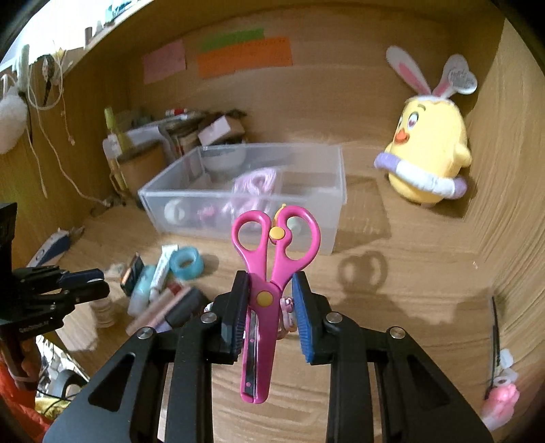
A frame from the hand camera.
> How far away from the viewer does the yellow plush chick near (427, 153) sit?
20.9cm
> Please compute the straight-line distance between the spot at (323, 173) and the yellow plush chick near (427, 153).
17.1cm
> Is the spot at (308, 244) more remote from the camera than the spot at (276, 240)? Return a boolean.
True
